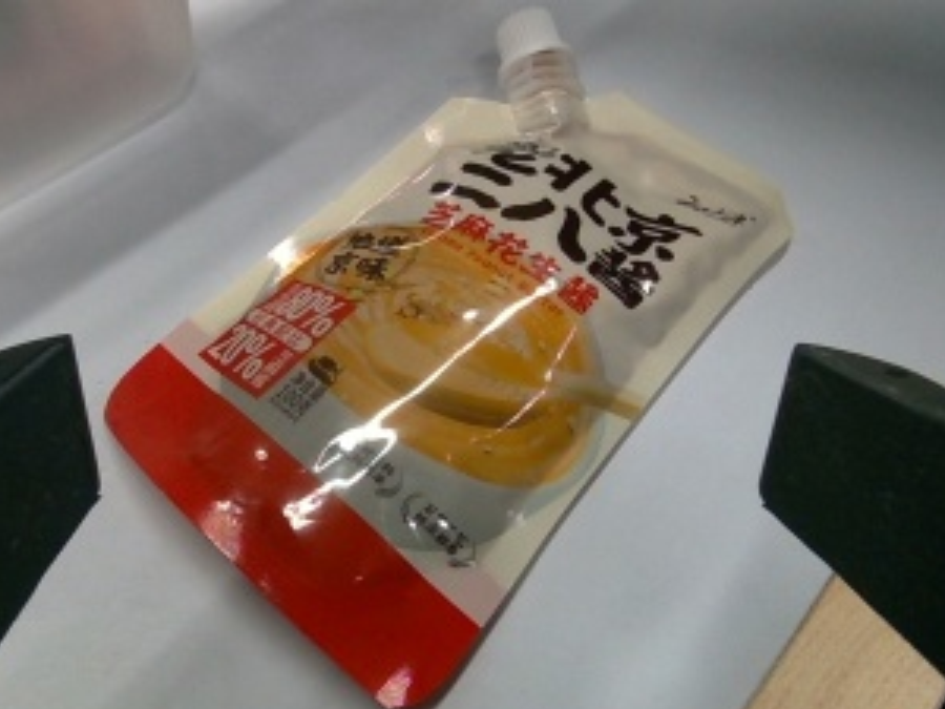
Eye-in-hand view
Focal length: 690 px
How wide does the packet at 373,417 measure? Roughly is fine. Answer: 0.09 meters
Give me the range from the camera to the packet at 373,417. Roughly is fine. Answer: 0.13 meters
